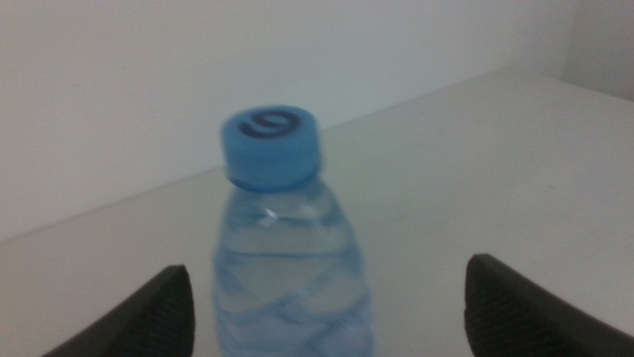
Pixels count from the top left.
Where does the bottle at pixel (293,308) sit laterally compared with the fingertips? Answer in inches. 0.7 inches to the left.
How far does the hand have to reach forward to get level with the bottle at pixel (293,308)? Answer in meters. 0.141 meters.
